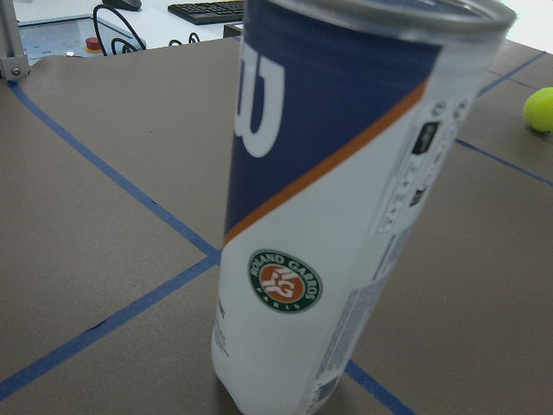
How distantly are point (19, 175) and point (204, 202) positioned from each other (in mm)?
161

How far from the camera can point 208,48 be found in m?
0.67

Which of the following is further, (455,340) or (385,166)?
(455,340)

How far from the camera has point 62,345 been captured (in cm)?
23.6

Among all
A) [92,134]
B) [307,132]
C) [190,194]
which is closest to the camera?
[307,132]

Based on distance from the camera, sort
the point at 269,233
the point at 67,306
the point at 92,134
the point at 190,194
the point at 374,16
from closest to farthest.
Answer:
the point at 374,16, the point at 269,233, the point at 67,306, the point at 190,194, the point at 92,134

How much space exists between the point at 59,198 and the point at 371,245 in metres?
0.29

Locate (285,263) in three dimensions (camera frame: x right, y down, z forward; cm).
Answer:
(0.3, 1.9, 13.8)

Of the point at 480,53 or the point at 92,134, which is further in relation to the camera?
the point at 92,134

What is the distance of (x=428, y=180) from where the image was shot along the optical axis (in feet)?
0.40

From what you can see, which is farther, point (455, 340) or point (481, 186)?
point (481, 186)

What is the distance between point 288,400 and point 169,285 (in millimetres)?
127

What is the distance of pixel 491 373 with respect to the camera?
0.27 metres

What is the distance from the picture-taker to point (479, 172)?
1.599ft

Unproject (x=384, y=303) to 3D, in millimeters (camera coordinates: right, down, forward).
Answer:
(81, 70, 301)

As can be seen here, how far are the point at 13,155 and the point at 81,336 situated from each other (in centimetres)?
21.8

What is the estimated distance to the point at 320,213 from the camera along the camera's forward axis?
122mm

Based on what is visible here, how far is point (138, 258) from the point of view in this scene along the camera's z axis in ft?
0.97

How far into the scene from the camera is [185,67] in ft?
1.94

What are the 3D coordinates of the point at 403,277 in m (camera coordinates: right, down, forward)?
(0.102, 0.056, 0.325)

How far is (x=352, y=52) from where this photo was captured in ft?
0.30

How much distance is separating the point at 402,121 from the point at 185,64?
564 mm

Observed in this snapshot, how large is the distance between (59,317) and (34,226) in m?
0.09
